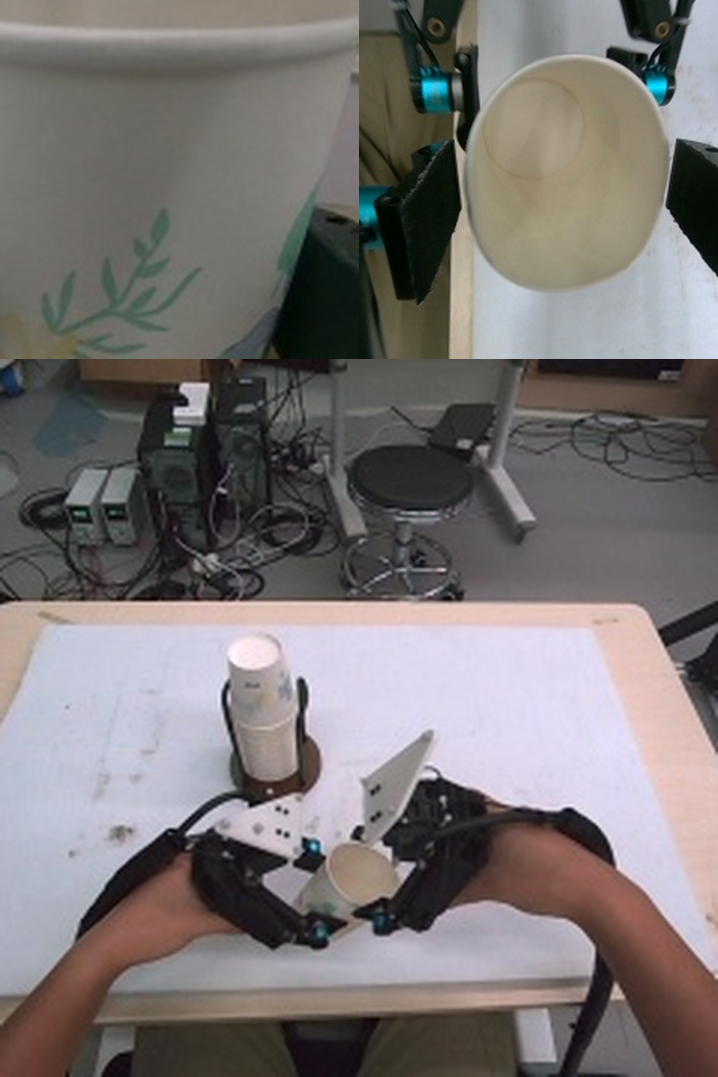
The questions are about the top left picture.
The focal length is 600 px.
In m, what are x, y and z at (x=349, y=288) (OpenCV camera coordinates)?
(0.021, 0.014, 0.080)

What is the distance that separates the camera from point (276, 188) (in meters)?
0.069

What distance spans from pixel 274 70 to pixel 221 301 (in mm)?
26

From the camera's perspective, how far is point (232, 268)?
0.069 m

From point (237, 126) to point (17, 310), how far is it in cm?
3.1

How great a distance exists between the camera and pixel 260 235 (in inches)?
2.75

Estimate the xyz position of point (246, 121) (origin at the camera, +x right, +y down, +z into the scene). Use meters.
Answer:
(0.006, -0.006, 0.062)

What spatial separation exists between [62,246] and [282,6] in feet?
0.187

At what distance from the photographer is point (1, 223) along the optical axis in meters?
0.064

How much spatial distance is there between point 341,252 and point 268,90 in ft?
0.103

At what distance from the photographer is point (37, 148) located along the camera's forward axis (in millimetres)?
60

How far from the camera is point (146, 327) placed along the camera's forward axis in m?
0.067

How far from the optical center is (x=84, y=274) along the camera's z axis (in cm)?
6.3

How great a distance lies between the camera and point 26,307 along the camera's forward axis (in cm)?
6.6

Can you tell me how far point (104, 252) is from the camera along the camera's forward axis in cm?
6.2

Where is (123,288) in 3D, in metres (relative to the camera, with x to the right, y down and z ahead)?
(-0.006, 0.012, 0.064)

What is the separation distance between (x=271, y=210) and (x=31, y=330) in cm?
3.0

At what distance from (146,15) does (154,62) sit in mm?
56
